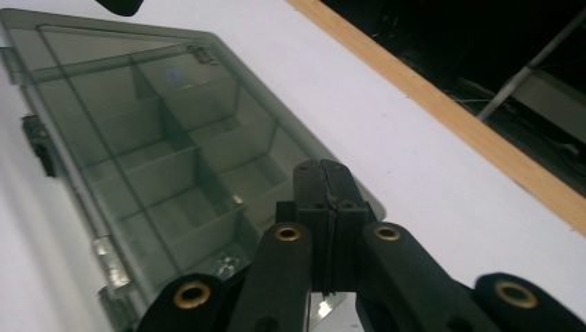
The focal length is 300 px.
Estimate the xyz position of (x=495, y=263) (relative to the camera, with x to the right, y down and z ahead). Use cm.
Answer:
(15.8, 7.6, 23.1)

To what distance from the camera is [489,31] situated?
4.445 feet

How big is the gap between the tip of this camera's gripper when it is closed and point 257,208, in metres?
0.064

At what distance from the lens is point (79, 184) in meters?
0.147

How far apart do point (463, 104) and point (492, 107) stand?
0.768ft

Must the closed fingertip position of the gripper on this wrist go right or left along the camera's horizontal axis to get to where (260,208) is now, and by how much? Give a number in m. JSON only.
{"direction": "left", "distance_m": 0.027}

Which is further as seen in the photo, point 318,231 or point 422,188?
point 422,188

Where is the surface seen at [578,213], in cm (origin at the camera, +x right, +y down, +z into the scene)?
(30.9, 5.2, 32.3)

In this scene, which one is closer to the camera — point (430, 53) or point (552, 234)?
point (552, 234)

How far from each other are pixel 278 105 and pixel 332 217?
0.150 meters

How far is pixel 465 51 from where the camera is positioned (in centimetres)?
138.1

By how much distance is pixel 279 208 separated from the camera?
0.089m

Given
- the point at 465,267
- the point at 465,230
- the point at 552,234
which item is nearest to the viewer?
the point at 465,267

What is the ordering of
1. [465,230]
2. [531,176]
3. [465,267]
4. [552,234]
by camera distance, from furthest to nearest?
[531,176] > [552,234] > [465,230] > [465,267]

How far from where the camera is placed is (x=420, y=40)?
67.24 inches

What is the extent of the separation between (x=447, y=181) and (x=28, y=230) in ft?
1.016

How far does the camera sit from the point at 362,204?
0.082m

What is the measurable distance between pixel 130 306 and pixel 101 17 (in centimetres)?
30.1

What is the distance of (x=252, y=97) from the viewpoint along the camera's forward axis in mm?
231

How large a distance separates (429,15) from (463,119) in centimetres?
150.9

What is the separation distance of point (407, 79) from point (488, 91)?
5.151ft

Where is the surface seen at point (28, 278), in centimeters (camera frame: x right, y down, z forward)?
(-13.6, 5.8, 15.4)

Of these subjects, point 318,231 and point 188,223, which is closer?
point 318,231

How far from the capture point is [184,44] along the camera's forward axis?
23.7cm

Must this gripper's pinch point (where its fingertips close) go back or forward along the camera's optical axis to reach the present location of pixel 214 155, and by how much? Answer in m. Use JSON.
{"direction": "forward", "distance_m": 0.086}

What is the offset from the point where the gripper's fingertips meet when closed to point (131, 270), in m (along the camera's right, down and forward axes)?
(-0.078, 0.039, 0.017)

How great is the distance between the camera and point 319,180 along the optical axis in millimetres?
95
